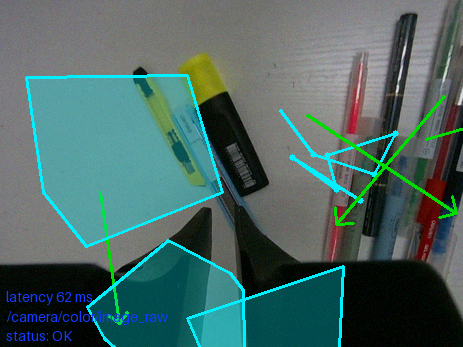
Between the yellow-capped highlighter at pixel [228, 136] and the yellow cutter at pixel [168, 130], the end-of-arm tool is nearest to the yellow-capped highlighter.
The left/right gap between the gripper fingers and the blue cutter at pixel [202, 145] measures 17 mm to the left.
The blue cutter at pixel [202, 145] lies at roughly 214 mm from the camera.
